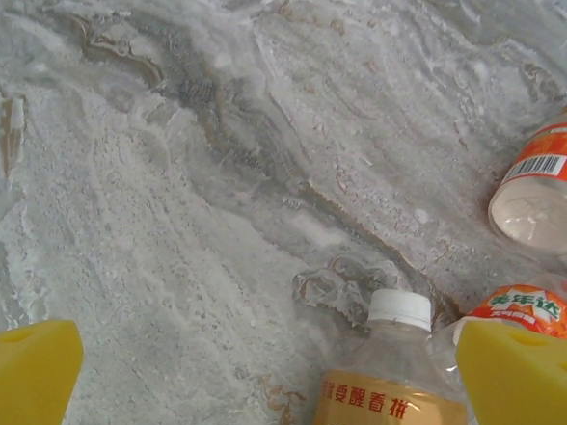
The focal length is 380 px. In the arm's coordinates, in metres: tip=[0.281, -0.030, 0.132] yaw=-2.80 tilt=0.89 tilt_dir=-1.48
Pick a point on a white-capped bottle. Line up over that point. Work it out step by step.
White-capped bottle: at (393, 378)
Spot straight below the gripper: (202, 352)
Error right in the picture ≈ 0.078 m
Error up in the picture ≈ -0.012 m
Picture right, in the arm's axes = (cos(yaw), sin(yaw)) = (cos(-2.80), sin(-2.80)) = (-0.942, -0.335)
Picture up, in the arm's axes = (-sin(yaw), cos(yaw)) = (0.335, -0.942)
Move = error right × picture right + error up × picture up = 0.078 × (-0.942, -0.335) + (-0.012) × (0.335, -0.942) = (-0.077, -0.015) m
Goal = tip + move = (0.281, -0.030) + (-0.077, -0.015) = (0.204, -0.045) m
Distance to move = √((-0.077)² + (-0.015)²) = 0.078 m
Lined up to begin with (within 0.02 m)? 0.078 ≥ 0.02, so no
